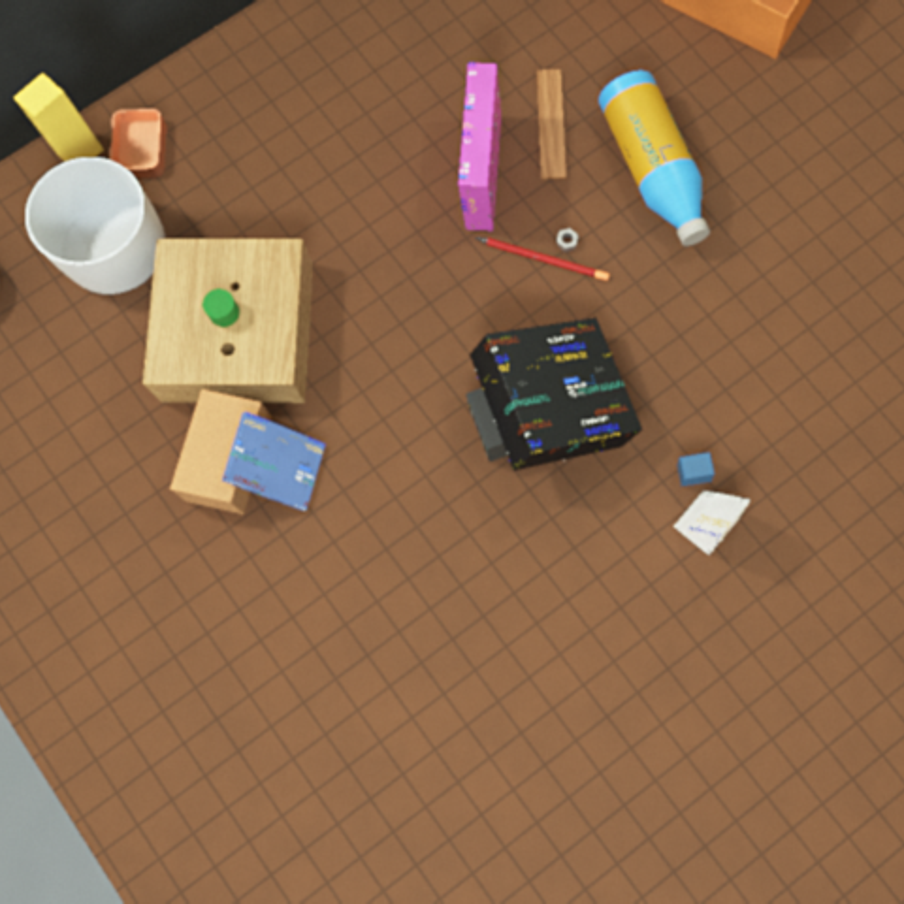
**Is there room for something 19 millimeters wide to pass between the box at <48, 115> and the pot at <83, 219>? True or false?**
True

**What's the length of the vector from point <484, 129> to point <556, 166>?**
About 118 millimeters

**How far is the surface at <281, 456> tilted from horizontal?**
About 43 degrees

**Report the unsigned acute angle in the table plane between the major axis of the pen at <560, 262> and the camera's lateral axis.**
About 19 degrees

